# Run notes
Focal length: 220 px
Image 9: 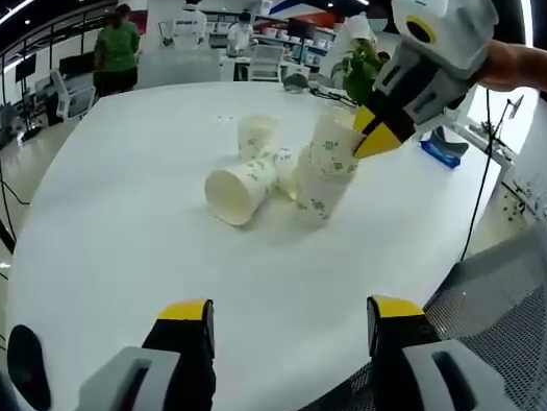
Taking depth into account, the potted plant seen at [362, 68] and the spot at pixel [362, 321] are 78.7 centimetres apart.
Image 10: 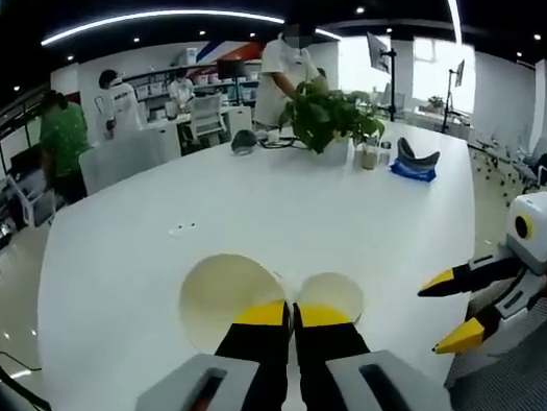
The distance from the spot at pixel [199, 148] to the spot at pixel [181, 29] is 288.0 centimetres.
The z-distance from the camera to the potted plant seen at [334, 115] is 67.6 centimetres.
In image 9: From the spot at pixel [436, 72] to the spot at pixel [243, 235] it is 27.6 centimetres.
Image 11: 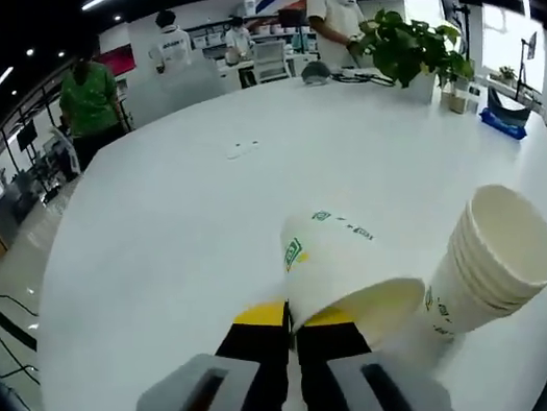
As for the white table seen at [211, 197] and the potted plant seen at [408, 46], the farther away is the potted plant.
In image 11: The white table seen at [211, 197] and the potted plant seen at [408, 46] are 62.3 centimetres apart.
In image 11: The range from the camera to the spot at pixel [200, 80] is 80.9 centimetres.
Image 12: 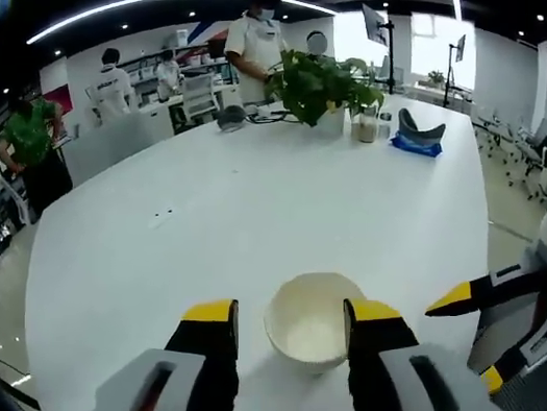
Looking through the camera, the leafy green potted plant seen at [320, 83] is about 56.3 centimetres away.
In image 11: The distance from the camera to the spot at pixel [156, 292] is 20.5 centimetres.
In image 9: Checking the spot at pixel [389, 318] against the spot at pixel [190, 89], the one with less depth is the spot at pixel [389, 318].
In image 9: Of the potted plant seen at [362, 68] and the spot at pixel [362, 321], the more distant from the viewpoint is the potted plant seen at [362, 68].
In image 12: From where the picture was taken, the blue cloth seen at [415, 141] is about 55.5 centimetres away.
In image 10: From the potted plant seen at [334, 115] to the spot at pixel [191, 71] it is 424.7 centimetres.
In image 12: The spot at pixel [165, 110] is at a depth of 219.7 centimetres.
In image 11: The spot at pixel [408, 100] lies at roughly 53.3 centimetres from the camera.
